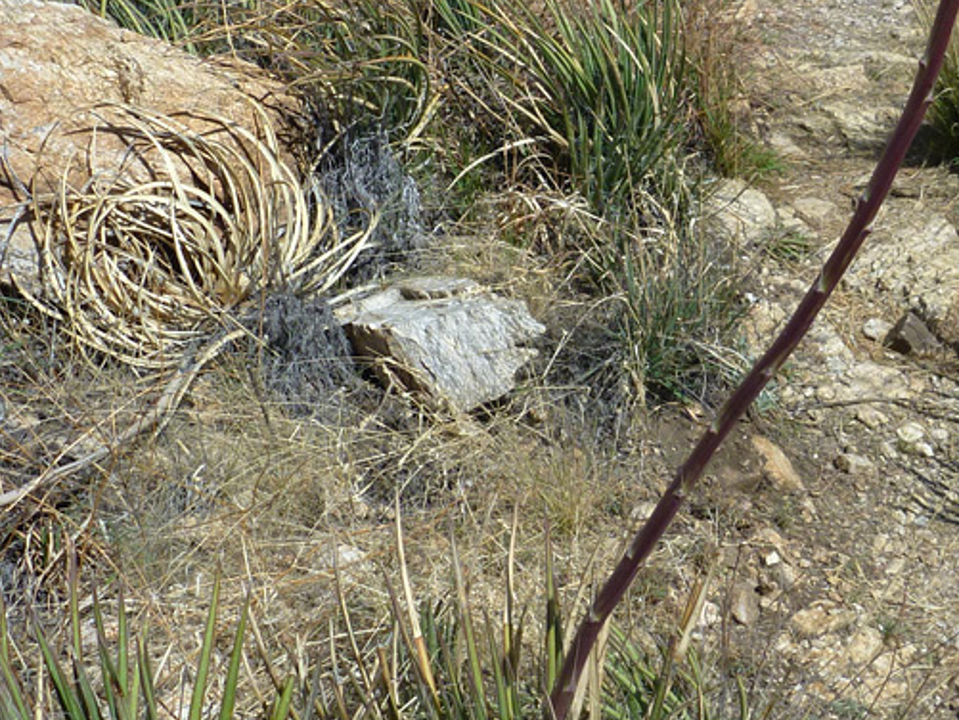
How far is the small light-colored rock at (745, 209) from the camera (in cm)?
385.7
